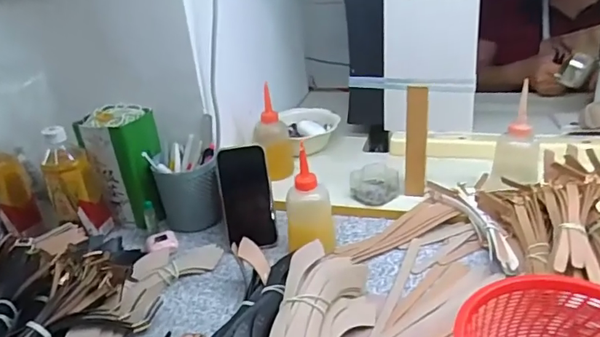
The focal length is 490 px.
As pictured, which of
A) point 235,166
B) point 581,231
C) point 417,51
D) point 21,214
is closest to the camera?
point 581,231

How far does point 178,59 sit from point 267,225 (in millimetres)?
354

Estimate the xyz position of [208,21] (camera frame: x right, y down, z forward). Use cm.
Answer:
(-13.1, -21.0, 69.5)

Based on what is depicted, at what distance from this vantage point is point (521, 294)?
1.571 feet

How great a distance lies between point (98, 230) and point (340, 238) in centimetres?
36.4

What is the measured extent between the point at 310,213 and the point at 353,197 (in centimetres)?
13.0

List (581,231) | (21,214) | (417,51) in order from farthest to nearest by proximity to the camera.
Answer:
1. (417,51)
2. (21,214)
3. (581,231)

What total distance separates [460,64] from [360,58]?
0.579ft

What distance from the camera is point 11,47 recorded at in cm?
77.0

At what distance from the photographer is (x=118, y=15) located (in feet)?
2.661

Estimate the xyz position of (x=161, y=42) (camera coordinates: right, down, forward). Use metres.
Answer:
(-0.241, -0.220, 0.845)

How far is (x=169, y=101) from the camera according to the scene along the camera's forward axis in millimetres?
873

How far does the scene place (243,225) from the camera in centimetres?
68.8

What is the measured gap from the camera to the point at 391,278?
0.612 m

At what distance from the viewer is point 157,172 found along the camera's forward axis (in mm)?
710

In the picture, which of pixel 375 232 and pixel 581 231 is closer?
pixel 581 231

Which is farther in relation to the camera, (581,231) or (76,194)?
(76,194)

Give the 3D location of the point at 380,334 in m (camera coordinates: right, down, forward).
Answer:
(0.087, 0.179, 0.524)

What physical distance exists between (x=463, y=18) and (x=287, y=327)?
60.7 centimetres

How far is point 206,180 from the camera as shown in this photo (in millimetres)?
716

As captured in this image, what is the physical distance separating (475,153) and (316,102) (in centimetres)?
61.6

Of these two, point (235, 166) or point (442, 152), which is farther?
point (442, 152)

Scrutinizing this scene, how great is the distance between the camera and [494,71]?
1.106 m
